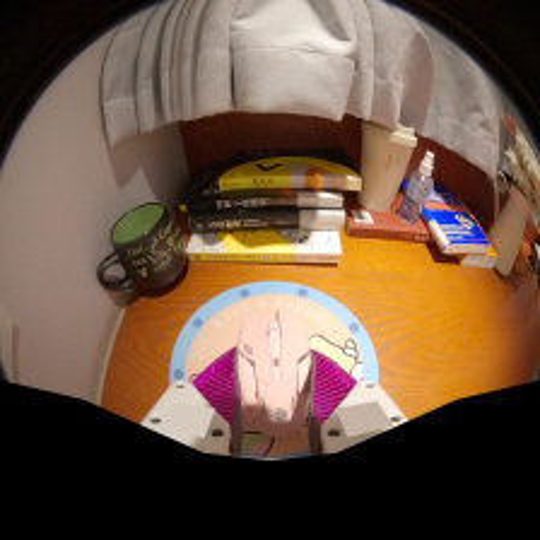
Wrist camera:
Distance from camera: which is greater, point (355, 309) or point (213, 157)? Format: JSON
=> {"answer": "point (213, 157)"}
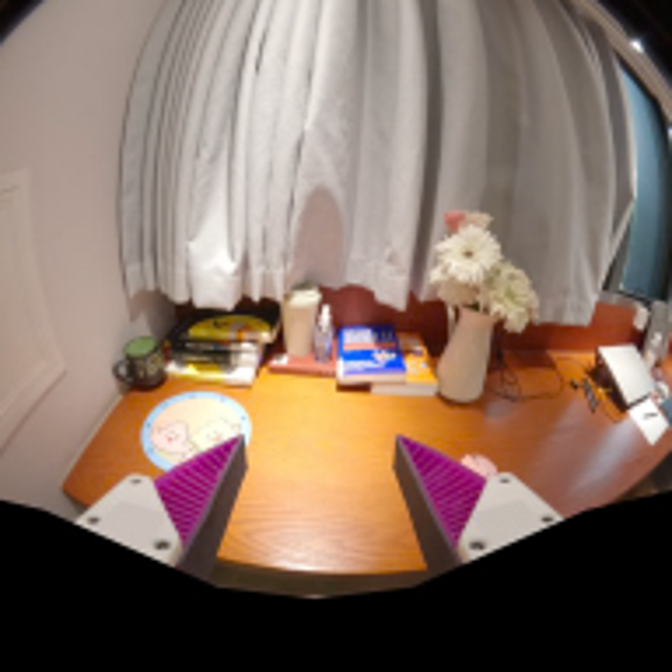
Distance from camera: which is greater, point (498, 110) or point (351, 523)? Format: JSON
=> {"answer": "point (498, 110)"}
